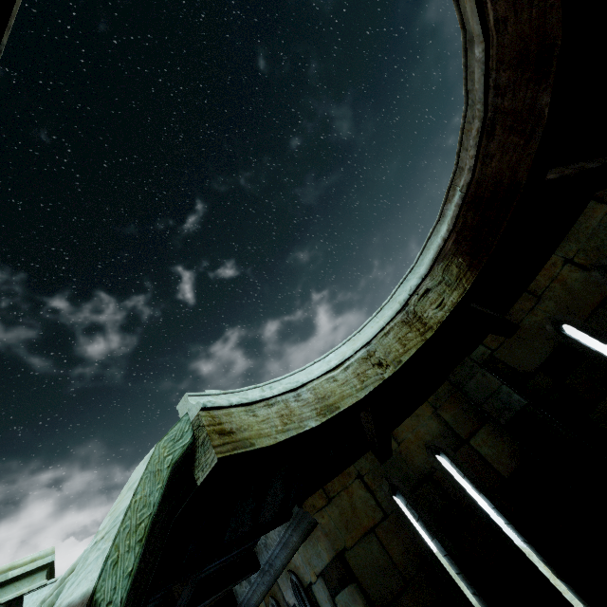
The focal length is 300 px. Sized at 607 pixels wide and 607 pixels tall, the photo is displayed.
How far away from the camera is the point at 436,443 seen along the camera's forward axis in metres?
4.84

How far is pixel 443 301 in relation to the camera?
2.91 m

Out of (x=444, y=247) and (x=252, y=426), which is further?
(x=444, y=247)

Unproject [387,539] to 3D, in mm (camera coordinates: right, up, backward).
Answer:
(1178, -3306, -4258)

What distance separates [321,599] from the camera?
14.3 feet

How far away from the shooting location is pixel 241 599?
583 cm

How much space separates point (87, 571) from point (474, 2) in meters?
3.41

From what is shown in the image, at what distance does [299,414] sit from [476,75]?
9.39ft

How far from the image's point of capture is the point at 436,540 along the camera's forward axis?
4188 mm

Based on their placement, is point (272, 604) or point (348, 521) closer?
point (348, 521)

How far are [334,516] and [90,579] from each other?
160 inches

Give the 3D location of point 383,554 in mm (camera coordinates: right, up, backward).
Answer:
(1094, -3426, -4145)

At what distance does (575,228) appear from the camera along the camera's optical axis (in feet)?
14.0

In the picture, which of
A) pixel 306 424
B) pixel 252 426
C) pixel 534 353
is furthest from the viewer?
pixel 534 353

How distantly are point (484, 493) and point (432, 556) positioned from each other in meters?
1.11

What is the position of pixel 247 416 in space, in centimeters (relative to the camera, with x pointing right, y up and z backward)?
(-47, -94, -252)

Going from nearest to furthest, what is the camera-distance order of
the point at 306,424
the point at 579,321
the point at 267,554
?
the point at 306,424 → the point at 579,321 → the point at 267,554

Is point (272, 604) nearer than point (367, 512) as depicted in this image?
No

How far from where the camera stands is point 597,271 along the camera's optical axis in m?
4.11

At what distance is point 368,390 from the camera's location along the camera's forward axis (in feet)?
9.45

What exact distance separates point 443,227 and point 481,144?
2.56ft

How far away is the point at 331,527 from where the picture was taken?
4410 mm

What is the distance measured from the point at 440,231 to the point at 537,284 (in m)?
2.82
